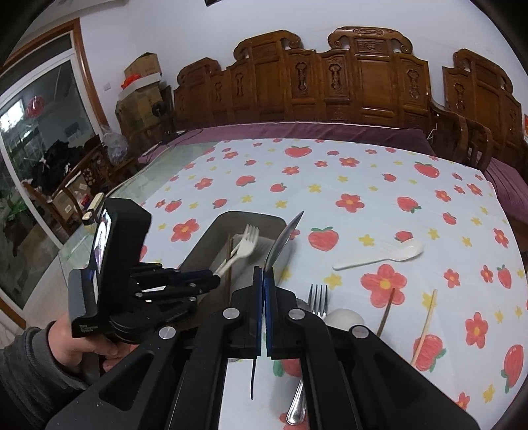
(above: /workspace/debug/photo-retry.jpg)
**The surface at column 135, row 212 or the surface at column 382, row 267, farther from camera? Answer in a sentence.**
Between the surface at column 135, row 212 and the surface at column 382, row 267, the one lying at greater depth is the surface at column 382, row 267.

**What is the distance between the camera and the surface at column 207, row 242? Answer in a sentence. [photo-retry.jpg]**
The estimated depth of the surface at column 207, row 242 from the camera is 12.3 in.

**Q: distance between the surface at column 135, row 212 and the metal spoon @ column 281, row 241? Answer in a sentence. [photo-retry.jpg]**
The 3D distance between the surface at column 135, row 212 and the metal spoon @ column 281, row 241 comes to 4.2 in.

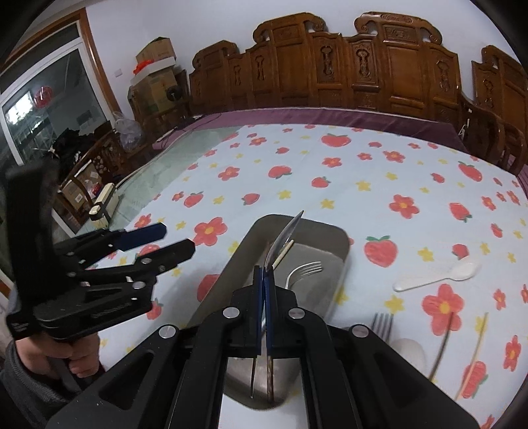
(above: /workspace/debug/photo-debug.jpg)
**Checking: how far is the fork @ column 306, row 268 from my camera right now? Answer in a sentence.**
Relative to the camera, the fork @ column 306, row 268 sits at a depth of 10.0 in.

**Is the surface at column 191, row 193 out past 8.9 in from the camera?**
Yes

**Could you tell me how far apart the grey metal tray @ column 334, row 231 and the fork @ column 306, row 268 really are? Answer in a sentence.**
The 3D distance between the grey metal tray @ column 334, row 231 and the fork @ column 306, row 268 comes to 2.5 in.

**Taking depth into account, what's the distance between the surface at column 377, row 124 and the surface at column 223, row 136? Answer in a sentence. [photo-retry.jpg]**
The distance separating the surface at column 377, row 124 and the surface at column 223, row 136 is roughly 38.5 in.

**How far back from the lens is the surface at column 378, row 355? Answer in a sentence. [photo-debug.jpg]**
The distance between the lens and the surface at column 378, row 355 is 2.0 in.

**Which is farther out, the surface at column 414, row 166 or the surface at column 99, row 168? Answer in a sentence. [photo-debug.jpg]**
Measured from the camera, the farther of the surface at column 414, row 166 and the surface at column 99, row 168 is the surface at column 99, row 168.

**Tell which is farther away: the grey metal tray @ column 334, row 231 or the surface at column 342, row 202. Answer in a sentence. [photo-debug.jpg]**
Between the grey metal tray @ column 334, row 231 and the surface at column 342, row 202, the more distant from the lens is the surface at column 342, row 202.

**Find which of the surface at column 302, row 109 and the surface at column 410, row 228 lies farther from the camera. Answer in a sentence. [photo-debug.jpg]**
Between the surface at column 302, row 109 and the surface at column 410, row 228, the one lying at greater depth is the surface at column 302, row 109.

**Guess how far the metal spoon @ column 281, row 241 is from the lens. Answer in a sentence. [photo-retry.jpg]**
The camera sees the metal spoon @ column 281, row 241 at a depth of 5.7 in.

